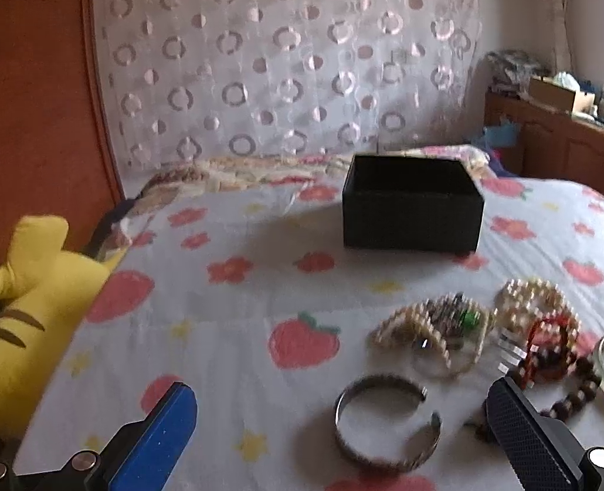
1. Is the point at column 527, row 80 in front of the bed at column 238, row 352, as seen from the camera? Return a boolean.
False
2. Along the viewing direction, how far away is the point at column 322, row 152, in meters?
2.200 meters.
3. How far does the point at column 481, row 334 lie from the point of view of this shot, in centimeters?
20.8 centimeters.
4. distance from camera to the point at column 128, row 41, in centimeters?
172.1 centimeters.
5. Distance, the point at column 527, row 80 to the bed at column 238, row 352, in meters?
2.264 meters.
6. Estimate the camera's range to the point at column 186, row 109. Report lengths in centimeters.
198.8 centimeters.
